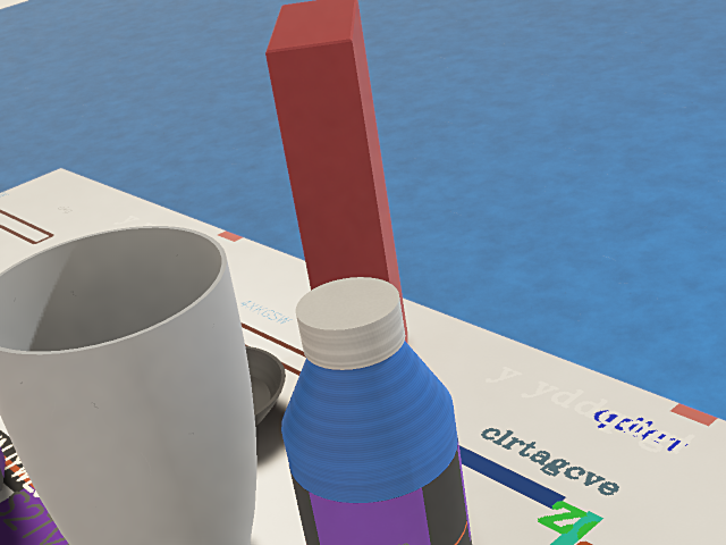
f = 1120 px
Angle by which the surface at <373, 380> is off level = 62°
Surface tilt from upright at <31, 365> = 0°
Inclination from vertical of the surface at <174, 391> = 1°
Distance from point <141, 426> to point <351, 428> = 7.4 cm
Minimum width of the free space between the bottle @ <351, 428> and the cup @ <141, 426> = 2.9 cm
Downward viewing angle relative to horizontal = 27°
